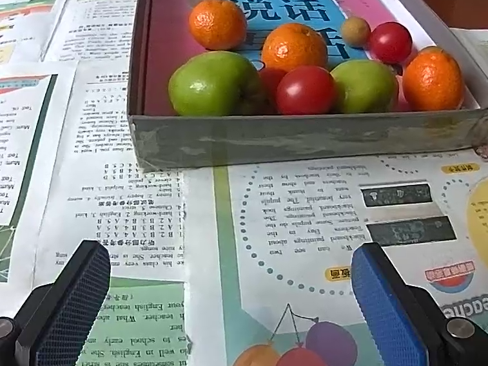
The distance from the camera to the red tomato at pixel (305, 89) is 19.1 cm.
The breadth of the red tomato at pixel (305, 89) is about 2.9 cm.
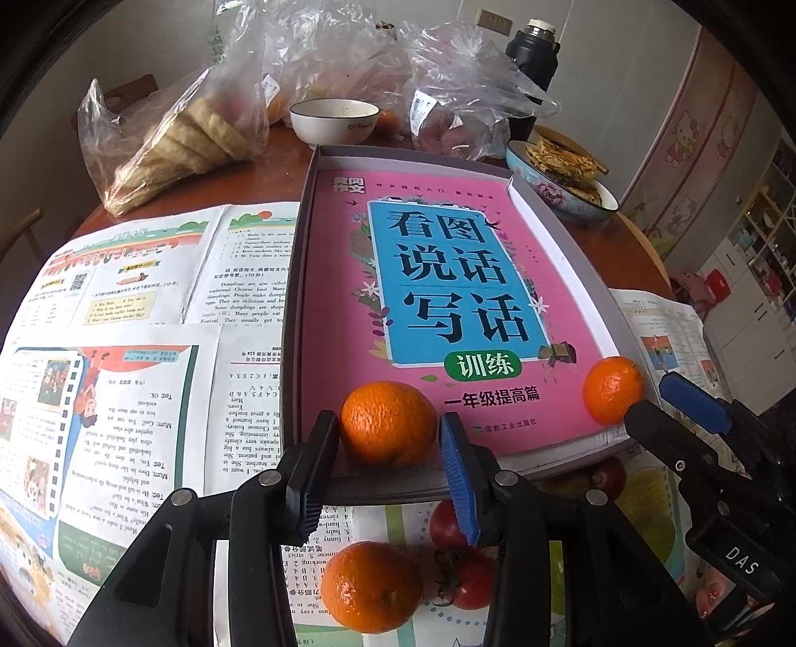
The distance from the camera to the large fruit at pixel (388, 421) is 10.6 cm.
The breadth of the large fruit at pixel (388, 421) is about 3.6 cm.
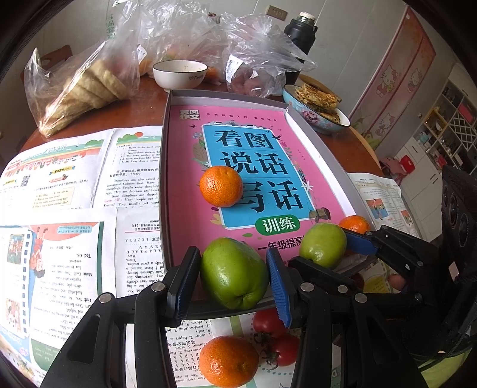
The distance from the camera to the large fruit at pixel (221, 185) is 15.4 cm.
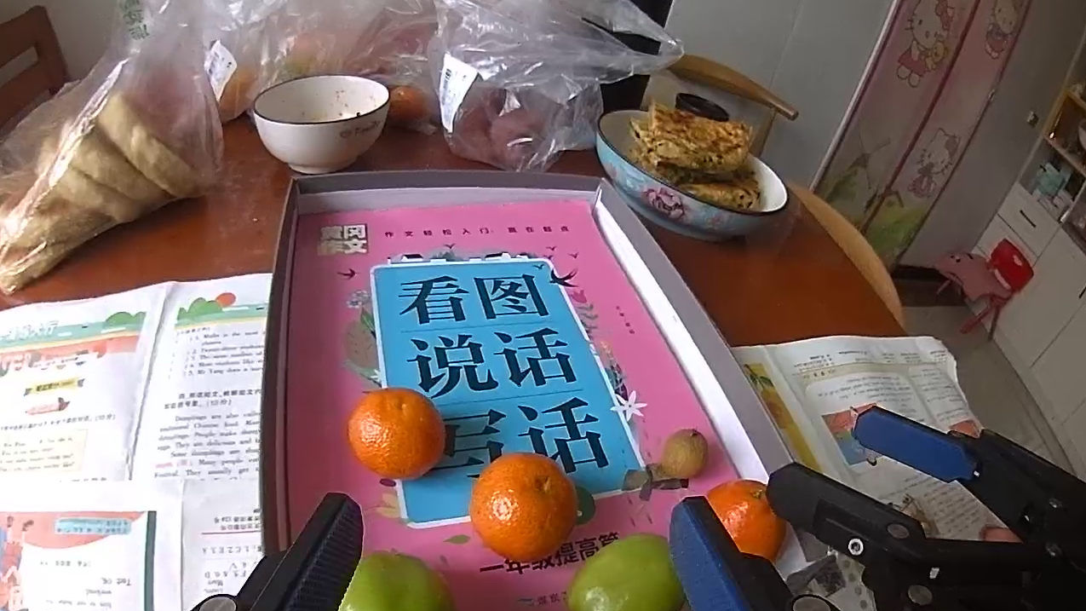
The distance from the camera to the tray is 30.7 cm.
